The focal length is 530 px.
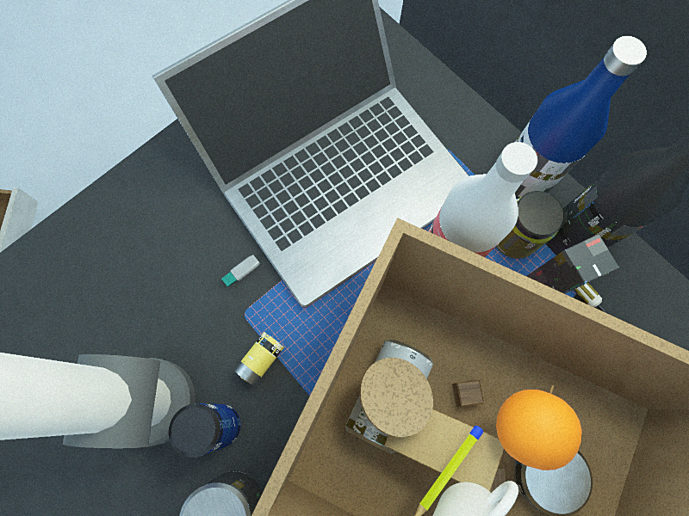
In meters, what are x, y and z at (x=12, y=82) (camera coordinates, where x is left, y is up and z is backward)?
(0.951, 0.502, -1.509)

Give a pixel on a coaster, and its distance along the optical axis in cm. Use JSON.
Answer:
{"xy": [396, 397], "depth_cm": 57.1}

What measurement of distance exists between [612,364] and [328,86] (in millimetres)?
498

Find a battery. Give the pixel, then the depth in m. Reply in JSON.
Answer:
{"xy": [258, 359], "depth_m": 0.656}

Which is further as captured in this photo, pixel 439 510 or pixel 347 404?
pixel 347 404

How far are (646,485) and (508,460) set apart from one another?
0.15 m

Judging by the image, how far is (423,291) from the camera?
659mm

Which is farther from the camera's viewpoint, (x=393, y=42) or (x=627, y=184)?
(x=393, y=42)

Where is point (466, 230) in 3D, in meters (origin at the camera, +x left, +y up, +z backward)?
(-0.124, 0.029, -0.537)

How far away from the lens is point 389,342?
643 mm

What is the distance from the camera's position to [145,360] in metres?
0.54

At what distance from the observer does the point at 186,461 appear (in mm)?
655

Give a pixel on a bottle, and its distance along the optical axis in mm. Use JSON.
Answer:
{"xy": [576, 117], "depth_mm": 548}

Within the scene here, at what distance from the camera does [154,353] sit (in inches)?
27.17

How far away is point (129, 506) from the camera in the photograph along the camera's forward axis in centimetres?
63.9

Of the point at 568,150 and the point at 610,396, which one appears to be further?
the point at 610,396

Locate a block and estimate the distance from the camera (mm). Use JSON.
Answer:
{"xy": [468, 393], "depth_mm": 651}

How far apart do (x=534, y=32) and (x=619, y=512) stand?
703 mm

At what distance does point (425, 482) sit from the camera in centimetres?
64.9

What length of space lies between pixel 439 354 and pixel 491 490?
171 millimetres

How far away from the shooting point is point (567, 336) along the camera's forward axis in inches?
22.24
